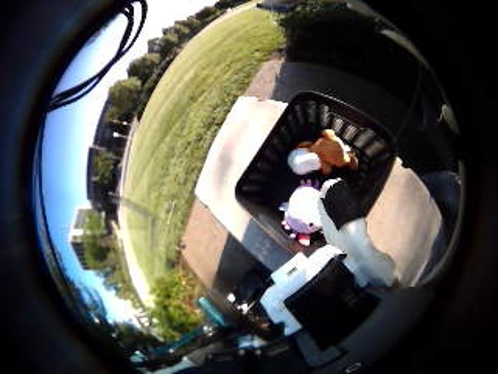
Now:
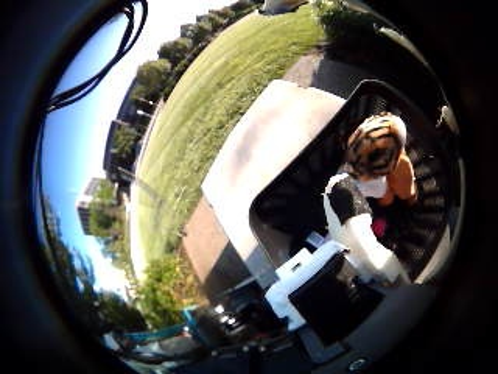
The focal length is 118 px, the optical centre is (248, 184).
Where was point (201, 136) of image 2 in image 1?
[182, 150]
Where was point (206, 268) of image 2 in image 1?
[210, 274]
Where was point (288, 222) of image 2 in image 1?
[265, 200]
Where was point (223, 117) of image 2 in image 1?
[200, 130]
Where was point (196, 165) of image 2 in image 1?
[182, 178]
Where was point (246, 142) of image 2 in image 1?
[225, 150]
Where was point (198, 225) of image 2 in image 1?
[194, 234]
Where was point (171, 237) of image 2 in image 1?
[170, 253]
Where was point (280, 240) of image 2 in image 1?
[259, 210]
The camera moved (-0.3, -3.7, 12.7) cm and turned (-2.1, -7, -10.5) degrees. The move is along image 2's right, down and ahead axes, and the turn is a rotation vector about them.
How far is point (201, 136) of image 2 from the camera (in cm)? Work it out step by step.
Match in image 1: (182, 150)
Lens distortion: too large to triangulate
Depth ≈ 172.2 cm
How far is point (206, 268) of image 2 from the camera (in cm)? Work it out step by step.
Match in image 1: (210, 274)
Lens distortion: too large to triangulate
Depth ≈ 129.7 cm
